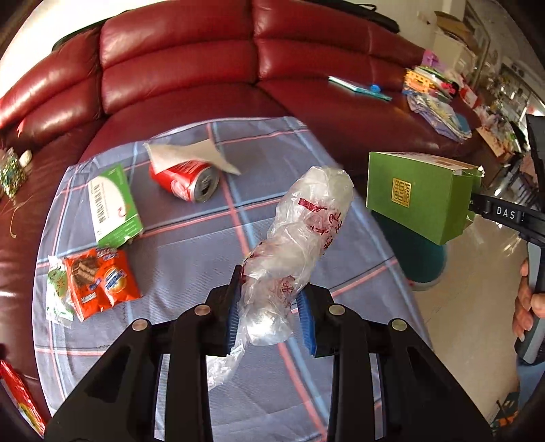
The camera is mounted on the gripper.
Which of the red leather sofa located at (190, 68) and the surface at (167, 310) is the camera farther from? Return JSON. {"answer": "red leather sofa located at (190, 68)"}
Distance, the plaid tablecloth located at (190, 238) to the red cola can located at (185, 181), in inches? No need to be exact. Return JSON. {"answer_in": 3}
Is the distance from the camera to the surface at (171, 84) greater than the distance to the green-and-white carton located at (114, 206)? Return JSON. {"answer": true}
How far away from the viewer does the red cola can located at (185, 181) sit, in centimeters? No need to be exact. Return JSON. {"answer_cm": 25}
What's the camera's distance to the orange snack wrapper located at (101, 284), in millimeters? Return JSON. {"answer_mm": 183}
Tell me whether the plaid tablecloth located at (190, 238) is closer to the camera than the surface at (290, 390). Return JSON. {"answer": false}
